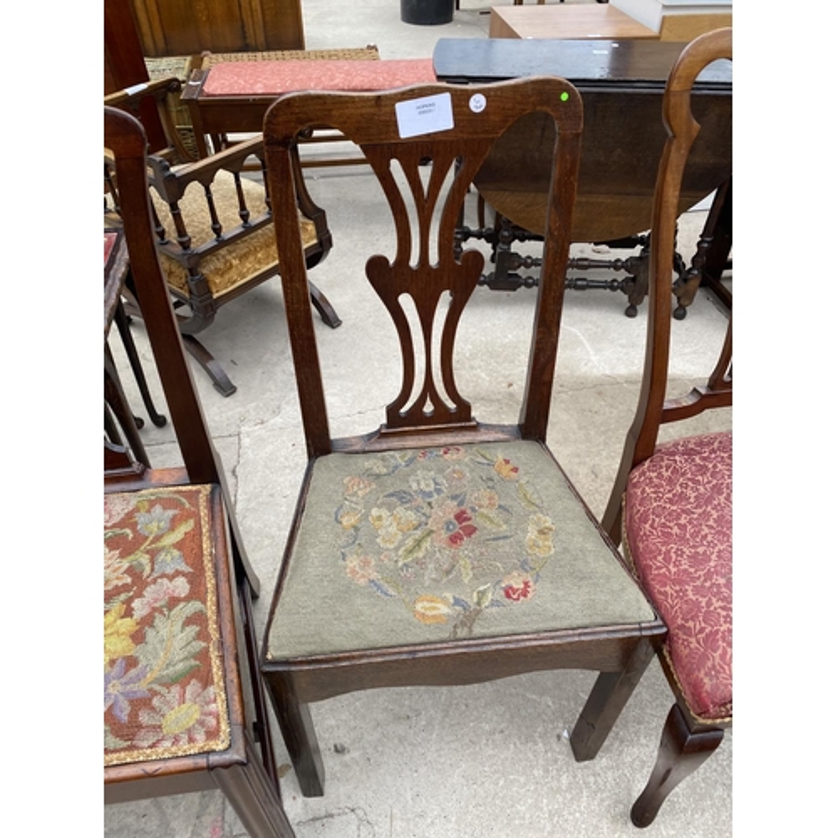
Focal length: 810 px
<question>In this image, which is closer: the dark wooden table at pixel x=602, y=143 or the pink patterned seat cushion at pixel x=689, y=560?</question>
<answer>the pink patterned seat cushion</answer>
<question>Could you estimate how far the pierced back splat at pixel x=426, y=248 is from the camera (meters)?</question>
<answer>approx. 1.057 meters</answer>
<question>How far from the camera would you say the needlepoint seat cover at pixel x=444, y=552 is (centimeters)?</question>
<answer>approx. 103.8 centimeters</answer>
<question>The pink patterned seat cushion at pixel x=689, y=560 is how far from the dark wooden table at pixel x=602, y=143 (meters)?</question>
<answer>approx. 1.127 meters</answer>
